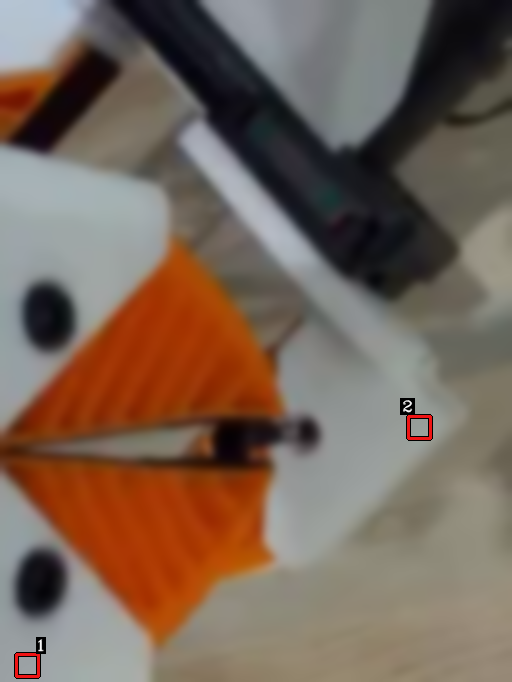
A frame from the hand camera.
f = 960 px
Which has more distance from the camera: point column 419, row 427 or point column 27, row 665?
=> Point column 419, row 427.
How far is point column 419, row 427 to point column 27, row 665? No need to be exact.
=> ~106 mm.
